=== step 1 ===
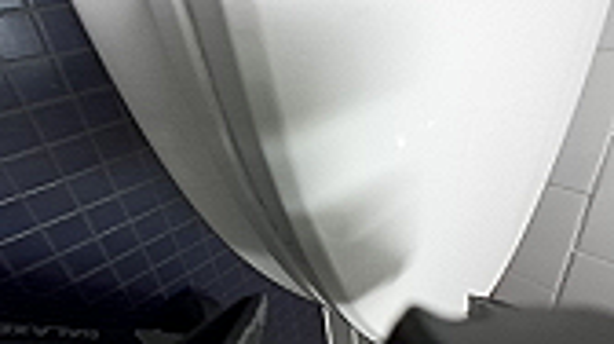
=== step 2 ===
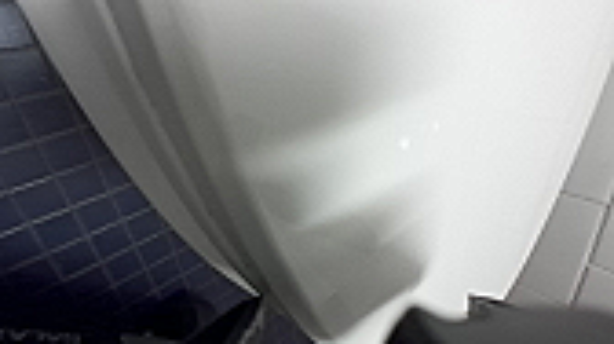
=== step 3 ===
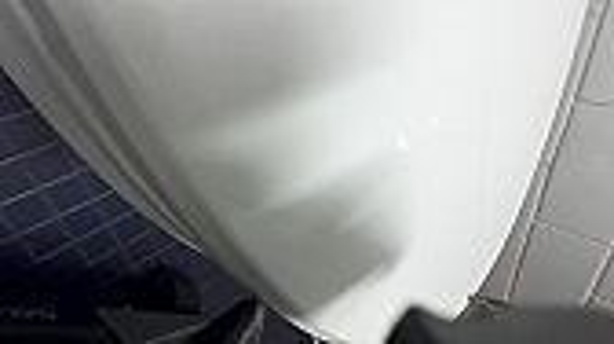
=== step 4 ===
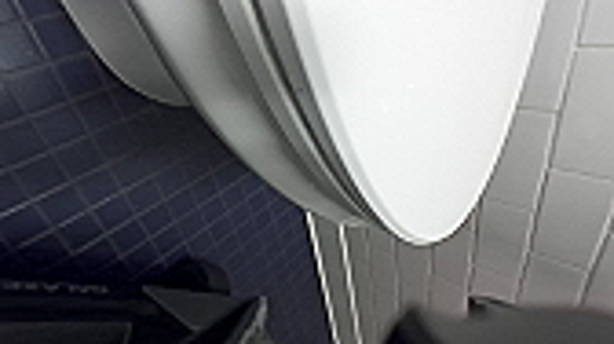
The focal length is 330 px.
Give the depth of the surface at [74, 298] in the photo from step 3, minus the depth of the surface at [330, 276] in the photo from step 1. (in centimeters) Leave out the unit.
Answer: 42.3
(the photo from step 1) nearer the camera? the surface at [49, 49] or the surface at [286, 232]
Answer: surface at [286, 232]
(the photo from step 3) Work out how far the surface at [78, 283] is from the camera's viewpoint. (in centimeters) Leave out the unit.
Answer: 55.1
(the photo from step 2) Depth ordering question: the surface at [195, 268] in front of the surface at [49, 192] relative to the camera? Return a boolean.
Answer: false
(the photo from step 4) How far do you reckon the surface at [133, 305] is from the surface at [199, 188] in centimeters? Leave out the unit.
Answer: 30.0
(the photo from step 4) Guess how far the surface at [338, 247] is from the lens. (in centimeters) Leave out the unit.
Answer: 93.2
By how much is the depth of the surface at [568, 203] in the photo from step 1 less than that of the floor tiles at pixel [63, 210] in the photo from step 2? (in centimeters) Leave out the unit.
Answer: 7.3
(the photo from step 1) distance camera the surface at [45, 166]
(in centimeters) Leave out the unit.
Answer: 45.0
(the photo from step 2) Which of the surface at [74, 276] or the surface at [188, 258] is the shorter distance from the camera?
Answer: surface at [74, 276]
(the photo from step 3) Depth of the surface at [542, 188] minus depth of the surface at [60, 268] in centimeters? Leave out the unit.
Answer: -12.6
